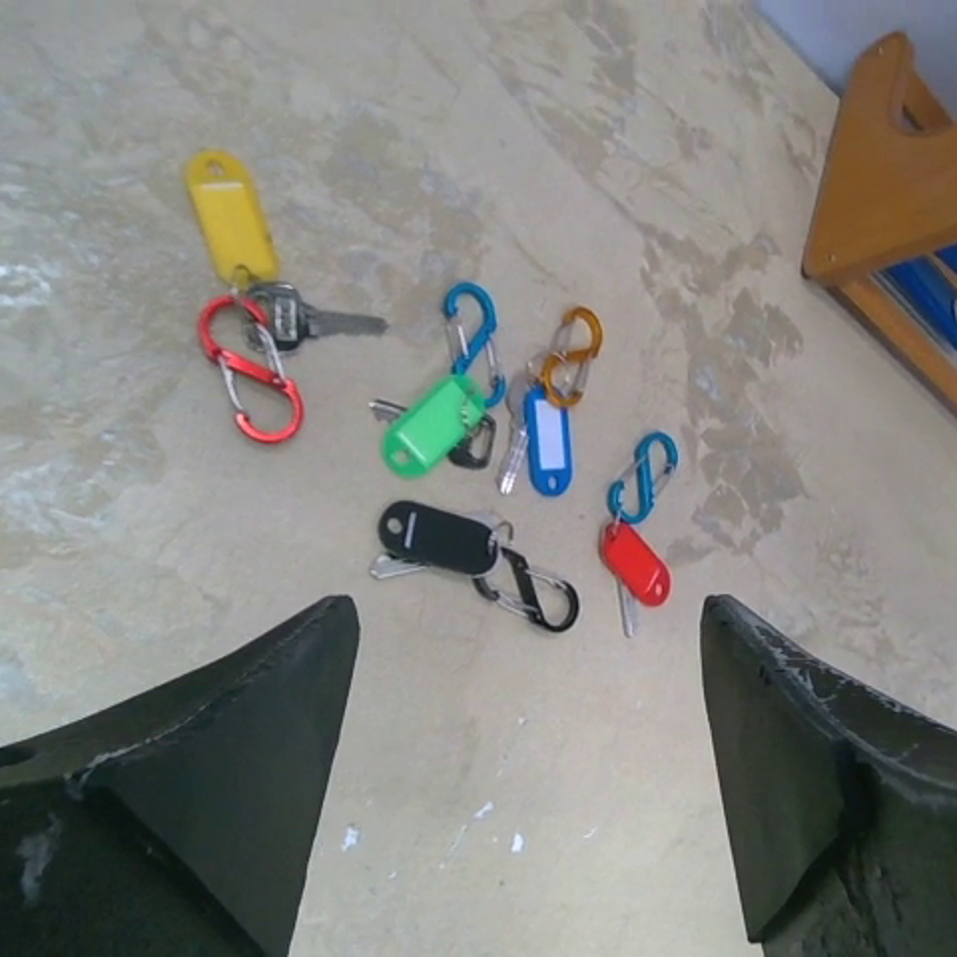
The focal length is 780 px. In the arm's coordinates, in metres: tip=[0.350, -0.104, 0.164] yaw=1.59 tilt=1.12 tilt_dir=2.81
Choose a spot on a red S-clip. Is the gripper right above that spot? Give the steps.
Red S-clip: at (230, 363)
Going straight down, the gripper lands at: (289, 618)
Gap right in the image ≈ -0.028 m
Gap up in the image ≈ 0.084 m
Image right, in the arm's axes = (cos(yaw), sin(yaw)) = (cos(1.59), sin(1.59)) = (-0.019, 1.000)
Image up, in the arm's axes = (-sin(yaw), cos(yaw)) = (-1.000, -0.019)
Move = gap right × image right + gap up × image up = -0.028 × (-0.019, 1.000) + 0.084 × (-1.000, -0.019) = (-0.083, -0.030) m
Goal = tip + move = (0.350, -0.104) + (-0.083, -0.030) = (0.267, -0.134) m
Distance to move = √((-0.083)² + (-0.030)²) = 0.088 m
Lined up (within 0.02 m)? 0.088 ≥ 0.02, so no
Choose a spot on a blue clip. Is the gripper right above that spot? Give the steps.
Blue clip: at (650, 483)
Going straight down, the gripper lands at: (289, 618)
Gap right in the image ≈ 0.161 m
Gap up in the image ≈ 0.064 m
Image right, in the arm's axes = (cos(yaw), sin(yaw)) = (cos(1.59), sin(1.59)) = (-0.019, 1.000)
Image up, in the arm's axes = (-sin(yaw), cos(yaw)) = (-1.000, -0.019)
Move = gap right × image right + gap up × image up = 0.161 × (-0.019, 1.000) + 0.064 × (-1.000, -0.019) = (-0.067, 0.160) m
Goal = tip + move = (0.350, -0.104) + (-0.067, 0.160) = (0.283, 0.056) m
Distance to move = √((-0.067)² + 0.160²) = 0.173 m
Lined up (within 0.02 m)? 0.173 ≥ 0.02, so no
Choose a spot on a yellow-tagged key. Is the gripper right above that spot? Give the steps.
Yellow-tagged key: at (222, 188)
Going straight down, the gripper lands at: (289, 618)
Gap right in the image ≈ -0.036 m
Gap up in the image ≈ 0.144 m
Image right, in the arm's axes = (cos(yaw), sin(yaw)) = (cos(1.59), sin(1.59)) = (-0.019, 1.000)
Image up, in the arm's axes = (-sin(yaw), cos(yaw)) = (-1.000, -0.019)
Move = gap right × image right + gap up × image up = -0.036 × (-0.019, 1.000) + 0.144 × (-1.000, -0.019) = (-0.143, -0.039) m
Goal = tip + move = (0.350, -0.104) + (-0.143, -0.039) = (0.207, -0.143) m
Distance to move = √((-0.143)² + (-0.039)²) = 0.148 m
Lined up (within 0.02 m)? 0.148 ≥ 0.02, so no
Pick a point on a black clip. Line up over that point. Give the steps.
Black clip: at (527, 607)
Going straight down, the gripper lands at: (289, 618)
Gap right in the image ≈ 0.094 m
Gap up in the image ≈ 0.006 m
Image right, in the arm's axes = (cos(yaw), sin(yaw)) = (cos(1.59), sin(1.59)) = (-0.019, 1.000)
Image up, in the arm's axes = (-sin(yaw), cos(yaw)) = (-1.000, -0.019)
Move = gap right × image right + gap up × image up = 0.094 × (-0.019, 1.000) + 0.006 × (-1.000, -0.019) = (-0.008, 0.094) m
Goal = tip + move = (0.350, -0.104) + (-0.008, 0.094) = (0.342, -0.010) m
Distance to move = √((-0.008)² + 0.094²) = 0.094 m
Lined up to begin with (within 0.02 m)? 0.094 ≥ 0.02, so no
